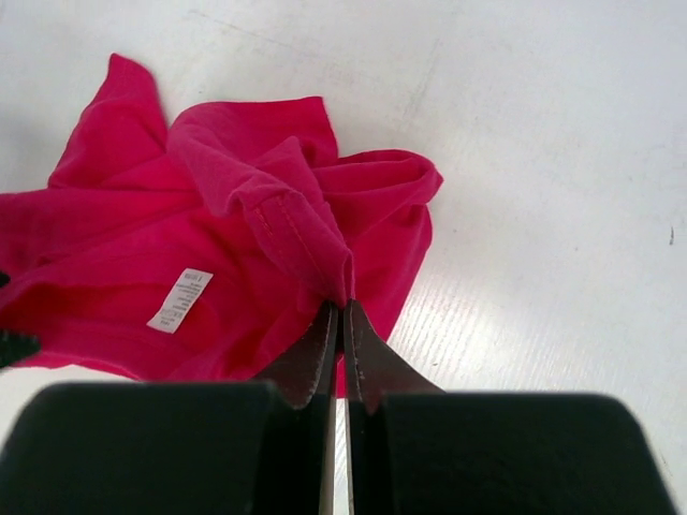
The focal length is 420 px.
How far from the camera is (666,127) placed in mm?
314

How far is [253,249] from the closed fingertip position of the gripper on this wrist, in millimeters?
160

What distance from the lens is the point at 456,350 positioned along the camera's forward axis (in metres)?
0.32

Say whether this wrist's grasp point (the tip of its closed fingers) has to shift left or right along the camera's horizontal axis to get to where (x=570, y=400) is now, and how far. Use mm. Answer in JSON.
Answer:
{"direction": "right", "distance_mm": 19}

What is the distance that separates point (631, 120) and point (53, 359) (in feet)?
1.53

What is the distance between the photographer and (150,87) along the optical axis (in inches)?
12.70

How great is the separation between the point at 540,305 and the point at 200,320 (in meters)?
0.25

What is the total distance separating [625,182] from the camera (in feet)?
1.02

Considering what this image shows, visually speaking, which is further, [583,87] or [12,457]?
[583,87]

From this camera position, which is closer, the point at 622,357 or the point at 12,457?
the point at 12,457

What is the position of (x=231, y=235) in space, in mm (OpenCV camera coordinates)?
(-82, -15, 297)

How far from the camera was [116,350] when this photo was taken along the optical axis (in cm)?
29.1

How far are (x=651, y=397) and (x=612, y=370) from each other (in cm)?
3.4

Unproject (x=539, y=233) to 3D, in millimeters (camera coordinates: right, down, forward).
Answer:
(144, -17, 311)

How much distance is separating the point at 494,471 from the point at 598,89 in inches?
14.56

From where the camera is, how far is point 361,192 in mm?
289

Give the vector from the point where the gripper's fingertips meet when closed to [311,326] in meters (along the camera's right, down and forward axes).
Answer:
(-0.008, 0.002, -0.034)

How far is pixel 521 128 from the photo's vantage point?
0.32 metres

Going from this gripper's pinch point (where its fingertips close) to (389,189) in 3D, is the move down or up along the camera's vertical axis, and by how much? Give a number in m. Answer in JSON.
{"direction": "up", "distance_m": 0.064}

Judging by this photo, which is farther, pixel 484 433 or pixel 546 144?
pixel 546 144

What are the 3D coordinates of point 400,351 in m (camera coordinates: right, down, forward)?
(0.042, 0.072, 0.316)

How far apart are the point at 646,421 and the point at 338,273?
29.6 centimetres

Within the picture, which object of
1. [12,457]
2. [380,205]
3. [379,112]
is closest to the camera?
[12,457]

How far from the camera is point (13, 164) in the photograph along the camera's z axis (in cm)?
33.0

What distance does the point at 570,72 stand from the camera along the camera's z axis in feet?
1.05

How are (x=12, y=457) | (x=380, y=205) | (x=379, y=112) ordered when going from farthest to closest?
(x=379, y=112)
(x=380, y=205)
(x=12, y=457)

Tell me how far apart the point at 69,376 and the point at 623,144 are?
45.9 centimetres
